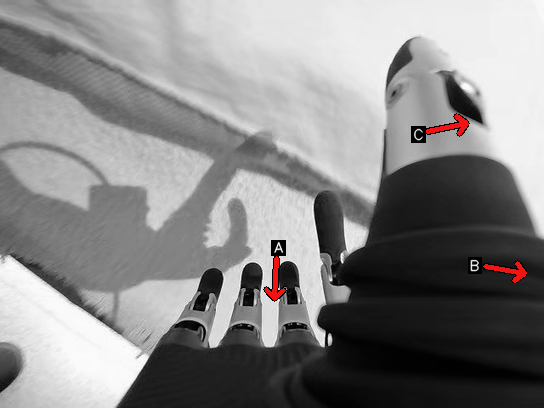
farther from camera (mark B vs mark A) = mark A
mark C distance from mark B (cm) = 3.1
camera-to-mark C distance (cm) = 5.5
